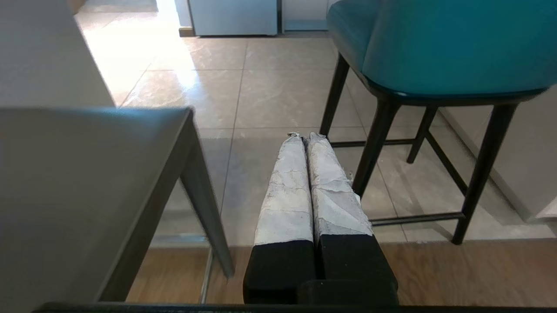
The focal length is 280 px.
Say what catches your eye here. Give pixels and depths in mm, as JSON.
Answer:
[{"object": "grey stool", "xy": [87, 182], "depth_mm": 315}]

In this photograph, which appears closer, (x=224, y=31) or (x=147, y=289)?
(x=147, y=289)

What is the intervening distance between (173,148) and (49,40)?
2.819 ft

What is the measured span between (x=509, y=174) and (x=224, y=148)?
1.07 m

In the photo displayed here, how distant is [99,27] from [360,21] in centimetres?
247.7

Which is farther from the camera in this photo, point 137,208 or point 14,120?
point 14,120

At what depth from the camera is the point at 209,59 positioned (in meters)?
1.87

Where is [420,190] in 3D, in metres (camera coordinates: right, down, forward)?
(0.542, 0.118, 1.071)

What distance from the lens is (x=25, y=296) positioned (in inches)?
8.97

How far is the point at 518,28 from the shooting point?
1.319 feet

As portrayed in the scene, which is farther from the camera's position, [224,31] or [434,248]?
[224,31]

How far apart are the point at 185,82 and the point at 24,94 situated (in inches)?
36.13

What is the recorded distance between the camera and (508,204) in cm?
101.5

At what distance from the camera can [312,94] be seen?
1558 mm

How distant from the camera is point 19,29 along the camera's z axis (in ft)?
2.58

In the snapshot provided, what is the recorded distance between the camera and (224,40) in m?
2.11

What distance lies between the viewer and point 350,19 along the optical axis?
25.02 inches

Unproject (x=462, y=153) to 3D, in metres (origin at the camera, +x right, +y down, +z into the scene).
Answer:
(0.801, -0.028, 1.216)
